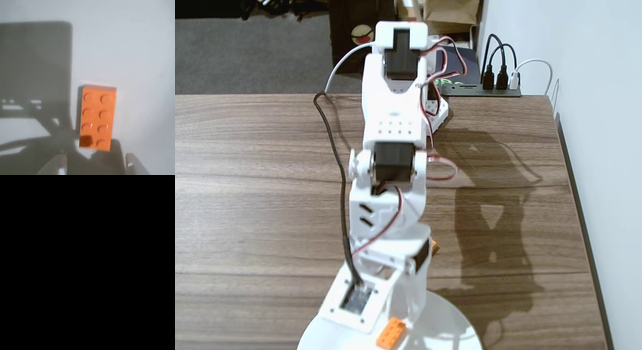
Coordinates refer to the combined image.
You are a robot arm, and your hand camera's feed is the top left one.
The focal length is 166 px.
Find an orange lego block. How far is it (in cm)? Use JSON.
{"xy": [98, 118], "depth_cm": 10.2}
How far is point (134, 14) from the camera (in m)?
0.104
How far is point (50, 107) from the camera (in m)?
0.115
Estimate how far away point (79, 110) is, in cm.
11.5
